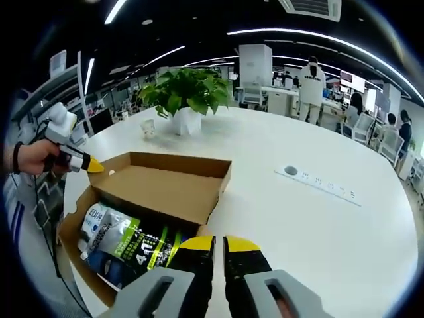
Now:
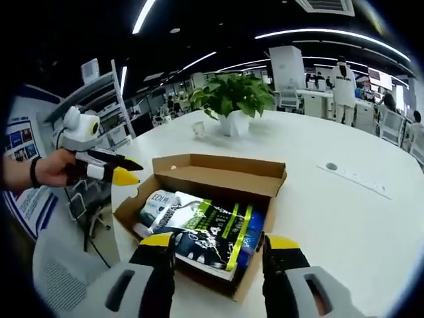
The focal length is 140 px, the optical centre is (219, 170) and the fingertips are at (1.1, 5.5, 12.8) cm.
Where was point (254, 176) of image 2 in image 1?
[195, 177]
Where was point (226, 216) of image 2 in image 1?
[153, 242]
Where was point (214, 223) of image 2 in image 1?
[140, 250]
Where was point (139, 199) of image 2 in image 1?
[78, 214]
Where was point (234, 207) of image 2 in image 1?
[163, 232]
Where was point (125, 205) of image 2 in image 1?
[66, 222]
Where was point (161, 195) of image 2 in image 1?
[96, 210]
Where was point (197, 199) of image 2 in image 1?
[126, 218]
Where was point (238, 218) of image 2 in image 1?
[166, 246]
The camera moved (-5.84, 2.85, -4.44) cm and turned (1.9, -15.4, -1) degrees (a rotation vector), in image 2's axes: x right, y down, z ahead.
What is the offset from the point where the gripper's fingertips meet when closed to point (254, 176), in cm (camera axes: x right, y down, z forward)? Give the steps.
In image 1: (195, 177)
Lens distortion: too large to triangulate
Depth ≈ 34.4 cm
Right of the camera ≈ 8.9 cm
Down from the camera ≈ 1.4 cm
Offset = (right, down, depth) - fingertips = (8.9, 1.4, 34.4) - (1.1, 5.5, 12.8) = (7.8, -4.1, 21.6) cm
Is that point where the fingertips would close? no
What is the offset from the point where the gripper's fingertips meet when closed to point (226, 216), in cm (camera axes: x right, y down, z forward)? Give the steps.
In image 1: (153, 242)
Lens distortion: too large to triangulate
Depth ≈ 21.6 cm
Right of the camera ≈ 1.1 cm
Down from the camera ≈ 7.4 cm
Offset = (right, down, depth) - fingertips = (1.1, 7.4, 21.6) - (1.1, 5.5, 12.8) = (0.0, 1.9, 8.8) cm
Is that point where the fingertips would close? no
